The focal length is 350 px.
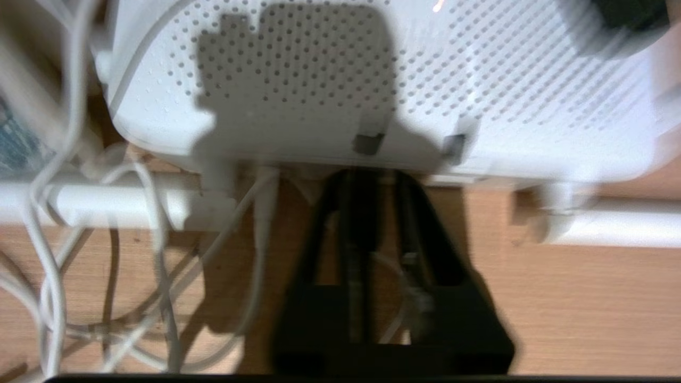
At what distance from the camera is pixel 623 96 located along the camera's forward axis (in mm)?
119

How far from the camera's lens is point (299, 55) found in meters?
0.10

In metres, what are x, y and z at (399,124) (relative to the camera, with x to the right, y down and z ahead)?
(0.018, -0.021, 0.105)

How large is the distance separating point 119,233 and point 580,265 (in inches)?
7.65

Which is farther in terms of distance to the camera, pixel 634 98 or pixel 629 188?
pixel 629 188

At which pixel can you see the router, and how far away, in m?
[340, 69], 0.103 m

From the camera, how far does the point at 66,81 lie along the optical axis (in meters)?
0.11

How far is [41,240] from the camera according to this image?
11.9cm

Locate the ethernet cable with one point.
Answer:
(362, 212)

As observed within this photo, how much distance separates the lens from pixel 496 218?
151mm

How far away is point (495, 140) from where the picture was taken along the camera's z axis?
0.11 meters

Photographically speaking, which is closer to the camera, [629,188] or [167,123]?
[167,123]

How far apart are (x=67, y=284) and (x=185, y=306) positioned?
0.144ft

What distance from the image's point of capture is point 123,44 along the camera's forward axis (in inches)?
3.84

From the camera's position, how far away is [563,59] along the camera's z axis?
0.373 ft

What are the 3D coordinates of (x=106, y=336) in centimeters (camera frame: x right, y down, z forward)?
(-8.7, 5.3, 12.7)

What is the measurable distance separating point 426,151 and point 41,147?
4.67 inches
